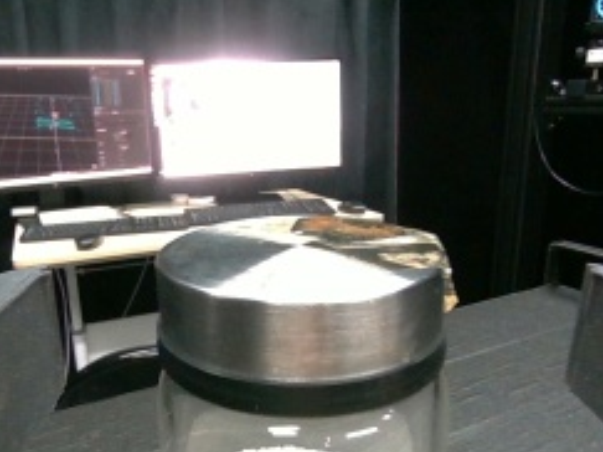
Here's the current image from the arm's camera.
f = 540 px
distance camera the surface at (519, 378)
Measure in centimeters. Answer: 26.3 centimeters from the camera.
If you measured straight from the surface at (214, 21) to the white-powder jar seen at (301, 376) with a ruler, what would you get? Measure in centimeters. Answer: Roughly 204.3 centimeters in a straight line.
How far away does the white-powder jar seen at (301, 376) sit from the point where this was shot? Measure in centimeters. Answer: That's 9.6 centimeters.
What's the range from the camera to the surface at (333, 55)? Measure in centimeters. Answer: 217.2 centimeters.
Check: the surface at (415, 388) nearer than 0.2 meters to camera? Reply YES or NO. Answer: YES
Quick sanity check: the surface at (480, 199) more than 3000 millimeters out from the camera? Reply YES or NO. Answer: NO
